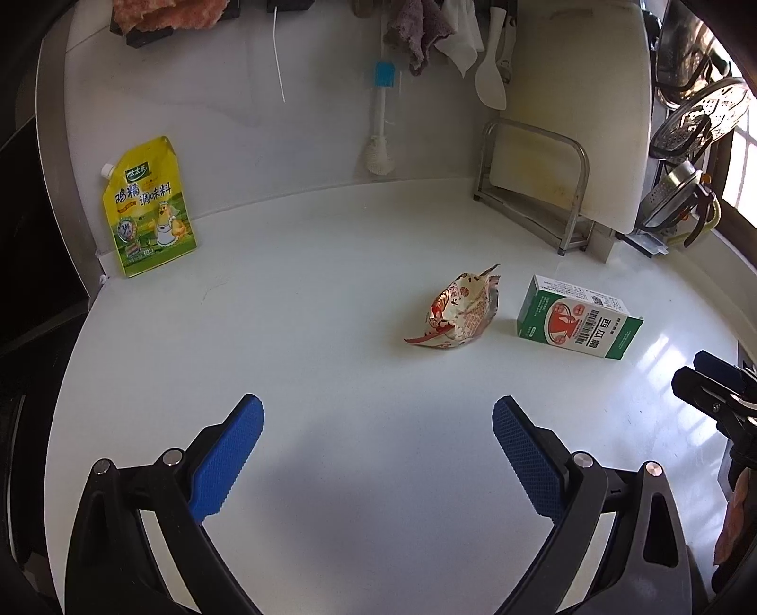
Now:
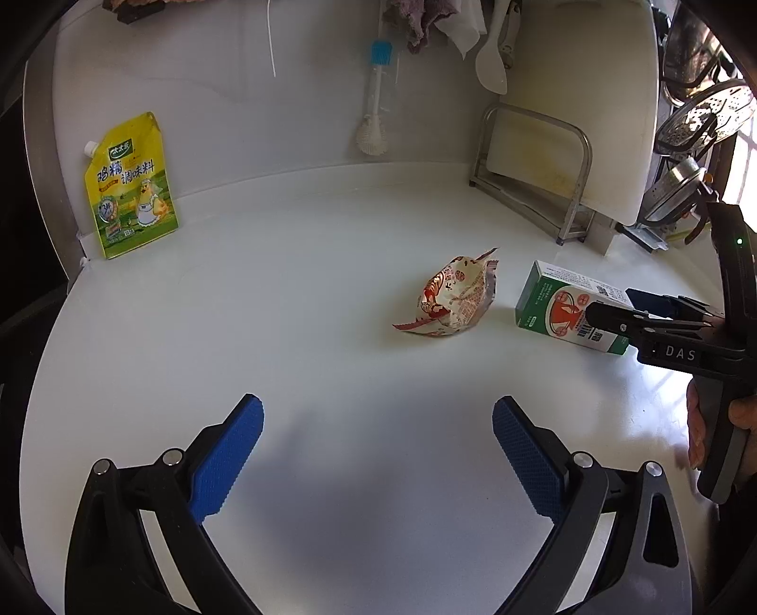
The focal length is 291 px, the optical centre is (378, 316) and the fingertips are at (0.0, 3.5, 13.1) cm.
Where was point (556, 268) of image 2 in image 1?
[553, 282]
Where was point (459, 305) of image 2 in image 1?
[464, 319]
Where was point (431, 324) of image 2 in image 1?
[438, 338]
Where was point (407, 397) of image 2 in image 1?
[416, 403]
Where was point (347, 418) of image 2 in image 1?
[358, 424]
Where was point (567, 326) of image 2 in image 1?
[565, 335]
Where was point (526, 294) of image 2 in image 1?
[526, 307]
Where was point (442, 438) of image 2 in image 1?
[448, 440]
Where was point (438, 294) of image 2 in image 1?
[444, 310]
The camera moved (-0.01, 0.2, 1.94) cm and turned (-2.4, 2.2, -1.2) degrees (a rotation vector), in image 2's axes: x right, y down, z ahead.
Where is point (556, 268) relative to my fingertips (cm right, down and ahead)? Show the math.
In image 1: (553, 282)
Lens distortion: noticeable, but triangulation still works here
Without the rotation = (553, 282) rotated by (2.4, -2.2, 1.2) degrees = (540, 274)
Shift in x = 540 - 556 = -16 px
Pixels from centre = 540 - 378 = 162 px
Depth = (focal length × move right - pixels from centre × move ahead) / shift = (291 × (-0.01) - 162 × 1.94) / (-16) = (-2.91 - 314.28) / (-16) = -317.19 / (-16) = 19.8 cm
Right of the camera ≈ 14.2 cm
Down from the camera ≈ -3.8 cm
From the fingertips = (right, down, depth) - fingertips = (14.2, -3.8, 19.8) - (0.0, 3.5, 13.1) = (14.2, -7.3, 6.7) cm
Between the fingers? no
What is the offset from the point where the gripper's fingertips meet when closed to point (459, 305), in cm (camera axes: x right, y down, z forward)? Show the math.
In image 1: (464, 319)
Lens distortion: small
Without the rotation = (464, 319) rotated by (2.4, -2.2, 1.2) degrees = (452, 309)
Shift in x = 452 - 459 = -7 px, too small to triangulate
Depth by eye ≈ 22.1 cm
Right of the camera ≈ 6.3 cm
Down from the camera ≈ -0.9 cm
From the fingertips = (right, down, depth) - fingertips = (6.3, -0.9, 22.1) - (0.0, 3.5, 13.1) = (6.3, -4.4, 9.0) cm
Between the fingers? no
